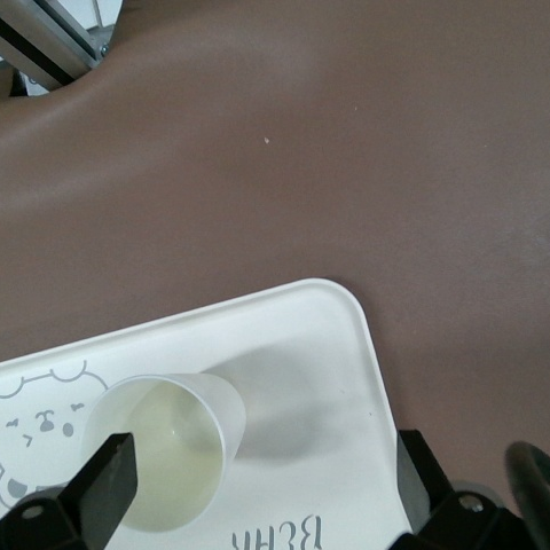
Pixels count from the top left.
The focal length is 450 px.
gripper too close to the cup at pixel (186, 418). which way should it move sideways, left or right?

Right.

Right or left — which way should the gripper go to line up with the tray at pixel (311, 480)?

Right.

